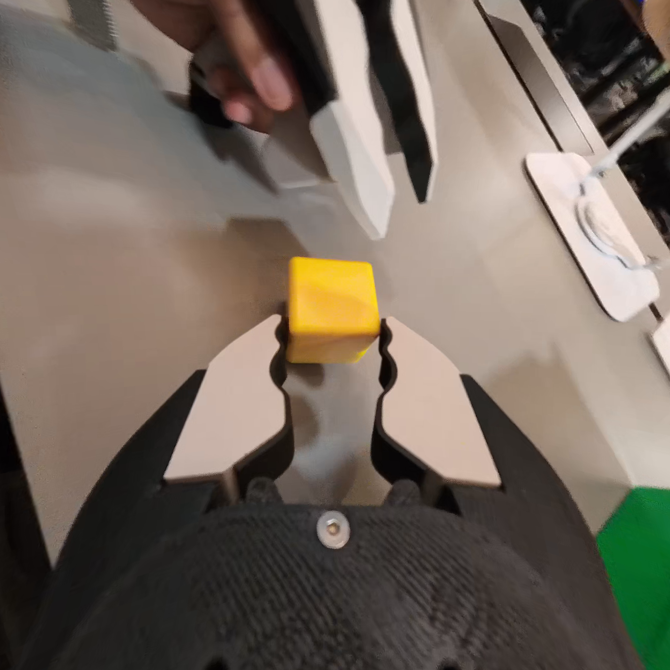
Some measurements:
The camera is separated from the cube near column 332, row 312 by thirteen centimetres.
The photo places the spot at pixel column 553, row 315 at a depth of twenty-seven centimetres.
The estimated depth of the spot at pixel column 113, row 393 from the camera is thirteen centimetres.
